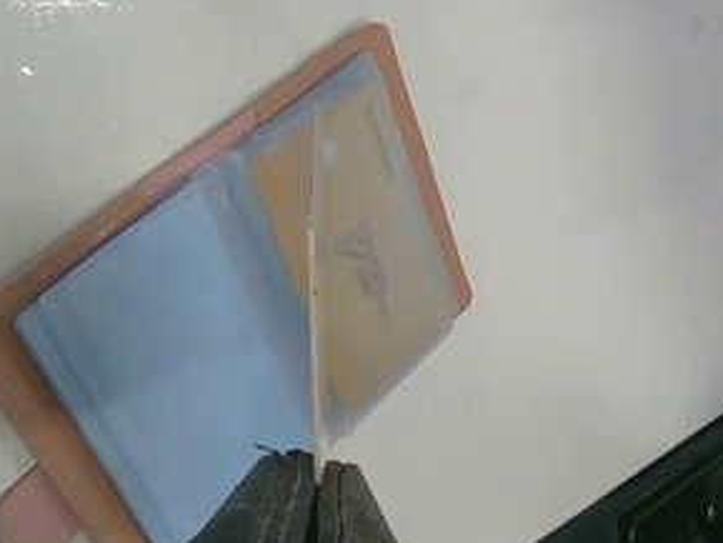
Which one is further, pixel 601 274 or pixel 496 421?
pixel 601 274

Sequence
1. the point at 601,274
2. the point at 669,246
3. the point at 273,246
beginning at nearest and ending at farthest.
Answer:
the point at 273,246, the point at 601,274, the point at 669,246

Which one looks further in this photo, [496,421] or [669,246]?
[669,246]

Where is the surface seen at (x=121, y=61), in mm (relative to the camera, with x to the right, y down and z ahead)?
(-58, -50, 241)

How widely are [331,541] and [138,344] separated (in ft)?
0.499

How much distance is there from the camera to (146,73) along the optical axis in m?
0.246

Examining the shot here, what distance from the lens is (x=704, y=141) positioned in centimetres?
48.7

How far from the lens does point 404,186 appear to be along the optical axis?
315mm

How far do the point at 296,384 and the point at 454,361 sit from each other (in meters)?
0.082

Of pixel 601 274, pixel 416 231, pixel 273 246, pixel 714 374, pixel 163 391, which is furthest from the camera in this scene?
pixel 714 374

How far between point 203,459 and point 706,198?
1.078ft

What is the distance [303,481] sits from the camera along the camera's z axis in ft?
0.412

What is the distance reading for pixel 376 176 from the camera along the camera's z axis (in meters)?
0.305

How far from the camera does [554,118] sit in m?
0.386

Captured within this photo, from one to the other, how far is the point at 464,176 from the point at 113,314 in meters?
0.151

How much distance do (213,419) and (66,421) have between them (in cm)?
4.5

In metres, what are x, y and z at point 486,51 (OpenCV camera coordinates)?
(0.044, -0.076, 0.350)

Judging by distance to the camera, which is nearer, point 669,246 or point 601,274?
point 601,274

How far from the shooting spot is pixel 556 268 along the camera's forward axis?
39.6cm

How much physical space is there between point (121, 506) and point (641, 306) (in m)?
0.288

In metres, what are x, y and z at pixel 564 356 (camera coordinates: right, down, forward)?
(0.084, 0.036, 0.408)

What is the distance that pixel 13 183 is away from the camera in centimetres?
22.2

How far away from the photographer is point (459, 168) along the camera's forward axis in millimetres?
344
